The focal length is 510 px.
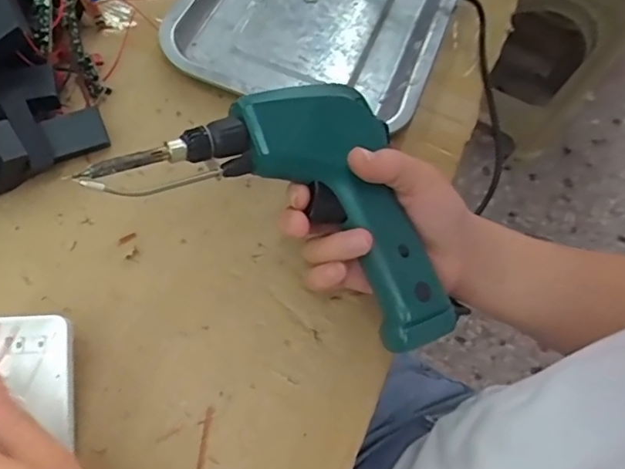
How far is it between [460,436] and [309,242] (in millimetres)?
141

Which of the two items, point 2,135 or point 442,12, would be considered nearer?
point 2,135

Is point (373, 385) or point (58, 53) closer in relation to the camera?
point (373, 385)

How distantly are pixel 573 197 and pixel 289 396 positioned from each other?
1466mm

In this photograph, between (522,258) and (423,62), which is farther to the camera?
(423,62)

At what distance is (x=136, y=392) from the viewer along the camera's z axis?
295 millimetres

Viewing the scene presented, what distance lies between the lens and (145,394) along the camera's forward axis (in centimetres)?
29.7

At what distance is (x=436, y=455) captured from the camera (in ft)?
1.077

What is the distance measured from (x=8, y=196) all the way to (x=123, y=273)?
10.4 centimetres

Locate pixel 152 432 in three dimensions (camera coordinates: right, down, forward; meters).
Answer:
(-0.095, 0.117, 0.289)

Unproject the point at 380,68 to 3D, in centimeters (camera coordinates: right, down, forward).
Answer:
(5.4, -14.0, 45.2)

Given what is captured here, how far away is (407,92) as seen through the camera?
0.425 meters

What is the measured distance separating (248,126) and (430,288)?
5.61 inches

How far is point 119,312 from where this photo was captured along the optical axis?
313 mm

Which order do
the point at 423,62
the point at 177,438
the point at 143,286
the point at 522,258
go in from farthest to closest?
the point at 423,62 > the point at 522,258 > the point at 143,286 > the point at 177,438

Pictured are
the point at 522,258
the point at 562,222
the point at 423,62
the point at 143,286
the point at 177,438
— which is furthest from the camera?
the point at 562,222

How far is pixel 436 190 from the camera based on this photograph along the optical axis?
322 mm

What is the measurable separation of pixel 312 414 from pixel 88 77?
299mm

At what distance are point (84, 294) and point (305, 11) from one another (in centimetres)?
31.5

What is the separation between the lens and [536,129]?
4.941 feet

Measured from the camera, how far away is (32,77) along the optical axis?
342 millimetres

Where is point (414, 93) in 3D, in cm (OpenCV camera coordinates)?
(7.6, -11.0, 42.6)

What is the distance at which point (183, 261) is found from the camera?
340 mm
